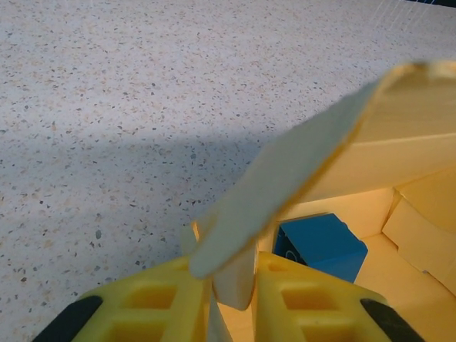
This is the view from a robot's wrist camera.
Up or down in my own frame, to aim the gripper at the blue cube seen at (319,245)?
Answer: Down
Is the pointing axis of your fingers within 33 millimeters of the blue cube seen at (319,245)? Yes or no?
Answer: No
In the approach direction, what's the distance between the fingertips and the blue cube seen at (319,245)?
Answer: 56 millimeters
